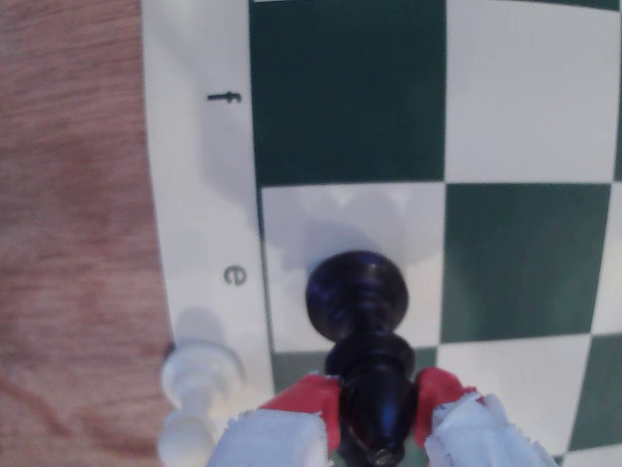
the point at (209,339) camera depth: 140 mm
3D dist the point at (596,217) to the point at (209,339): 89 mm
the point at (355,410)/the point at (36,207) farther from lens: the point at (36,207)
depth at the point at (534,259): 132 mm
